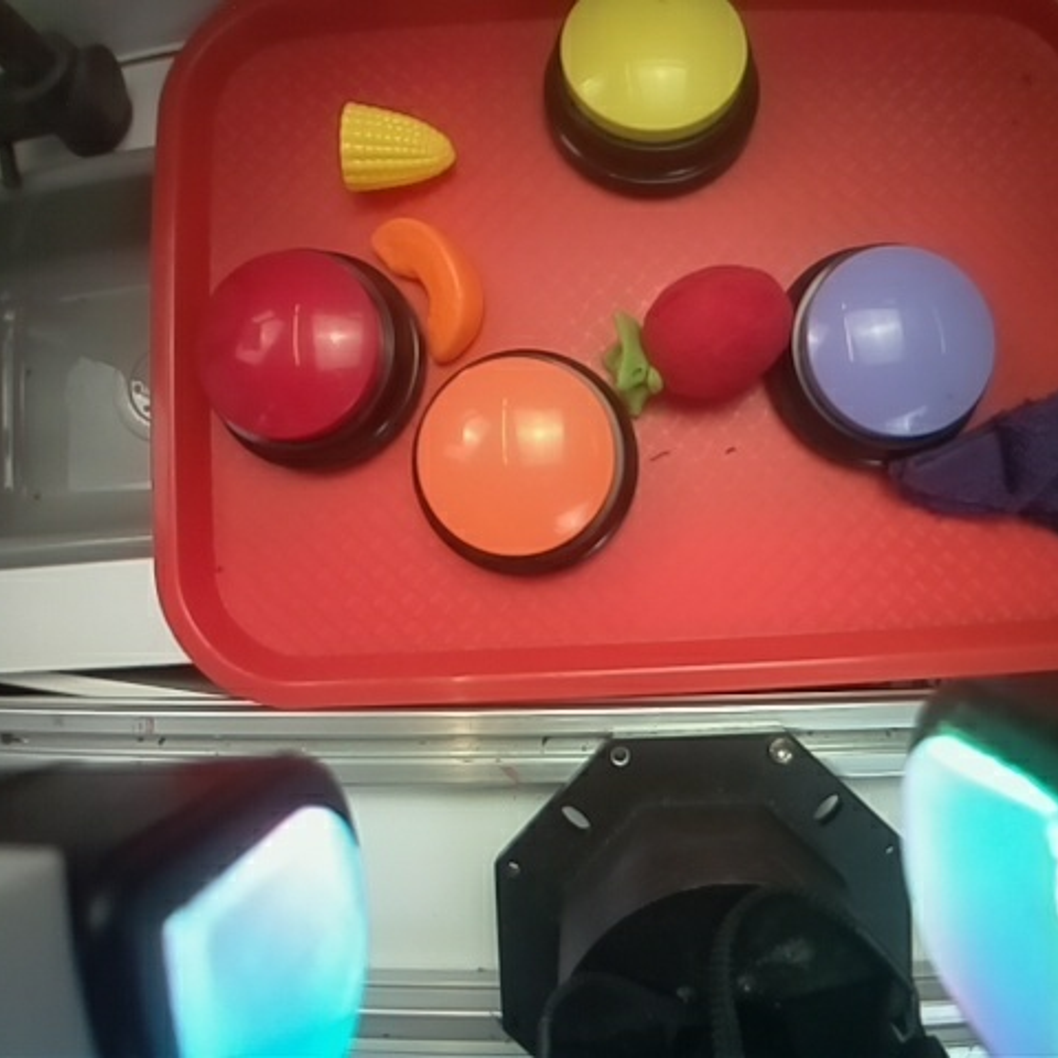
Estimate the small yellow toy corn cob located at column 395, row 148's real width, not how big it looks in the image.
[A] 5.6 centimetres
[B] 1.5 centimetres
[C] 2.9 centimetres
C
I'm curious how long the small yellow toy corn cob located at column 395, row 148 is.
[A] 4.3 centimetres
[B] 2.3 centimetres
A
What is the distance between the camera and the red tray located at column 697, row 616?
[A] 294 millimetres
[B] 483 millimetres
A
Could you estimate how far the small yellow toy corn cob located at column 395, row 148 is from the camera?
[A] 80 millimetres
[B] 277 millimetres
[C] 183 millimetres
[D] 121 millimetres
B
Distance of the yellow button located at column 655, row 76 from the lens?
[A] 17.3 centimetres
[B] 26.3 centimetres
B
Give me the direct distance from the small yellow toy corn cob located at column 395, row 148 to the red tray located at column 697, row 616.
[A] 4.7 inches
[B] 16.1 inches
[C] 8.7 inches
C
